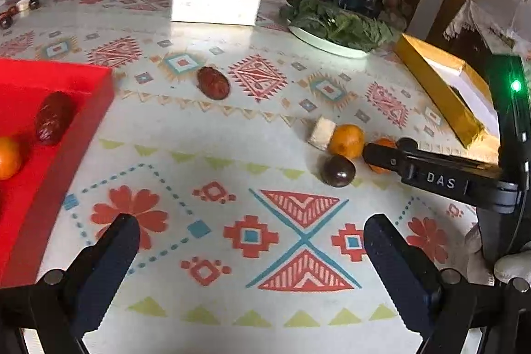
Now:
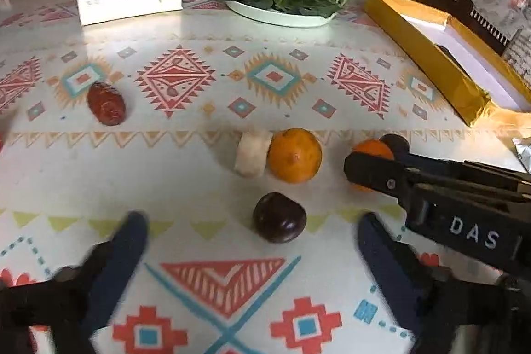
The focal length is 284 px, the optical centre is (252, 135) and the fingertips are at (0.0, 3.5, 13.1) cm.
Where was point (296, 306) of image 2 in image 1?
[346, 228]
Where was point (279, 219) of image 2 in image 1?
[338, 169]
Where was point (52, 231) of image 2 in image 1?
[171, 162]
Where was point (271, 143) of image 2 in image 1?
[334, 130]
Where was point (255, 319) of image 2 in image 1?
[321, 232]
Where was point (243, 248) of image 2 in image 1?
[314, 188]
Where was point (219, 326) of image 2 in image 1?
[299, 233]
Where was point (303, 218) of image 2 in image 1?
[353, 173]
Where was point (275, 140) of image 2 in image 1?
[337, 129]
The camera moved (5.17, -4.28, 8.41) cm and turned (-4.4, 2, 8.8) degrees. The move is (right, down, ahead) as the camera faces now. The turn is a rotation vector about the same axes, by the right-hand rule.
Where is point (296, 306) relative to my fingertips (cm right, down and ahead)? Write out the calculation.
In image 1: (346, 228)
Lens distortion: too large to triangulate
Depth by eye: about 12.4 cm
Right of the camera: about 2.2 cm
Down from the camera: about 8.7 cm
From the fingertips = (right, down, depth) - fingertips = (2.2, 8.7, 12.4) - (0.0, 3.5, 13.1) = (2.2, 5.2, -0.7) cm
If I closed now, would that point be between the fingertips? no
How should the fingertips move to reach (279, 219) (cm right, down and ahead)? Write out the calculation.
In image 1: (338, 169)
Lens distortion: small
Without the rotation = (338, 169) rotated by (4.4, -2, -8.8) degrees = (329, 134)
Disparity in y = 134 - 219 = -85 px
Pixels from centre = 134 - 135 = -1 px
Depth = (focal length * move down - pixels from centre * move ahead) / disparity = (284 * (-4.28) - (-1) * 8.41) / (-85) = (-1215.52 - (-8.41)) / (-85) = -1207.11 / (-85) = 14.2 cm
Right of the camera: about 1.4 cm
Down from the camera: about 4.4 cm
From the fingertips = (right, down, depth) - fingertips = (1.4, 4.4, 14.2) - (0.0, 3.5, 13.1) = (1.4, 0.9, 1.1) cm
If I closed now, would that point be between the fingertips? maybe
